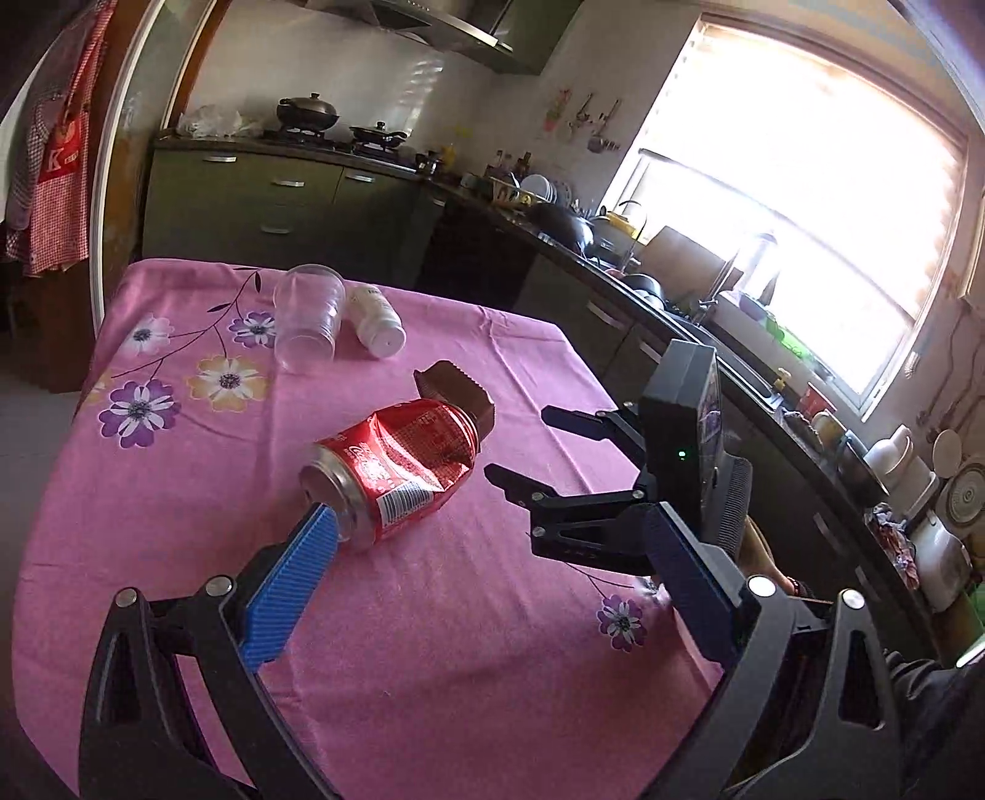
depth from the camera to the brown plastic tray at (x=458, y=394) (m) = 0.271
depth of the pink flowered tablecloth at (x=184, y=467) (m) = 0.183
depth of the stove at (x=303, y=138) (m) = 1.284
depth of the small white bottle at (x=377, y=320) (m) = 0.351
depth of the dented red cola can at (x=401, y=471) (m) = 0.200
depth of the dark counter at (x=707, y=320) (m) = 1.172
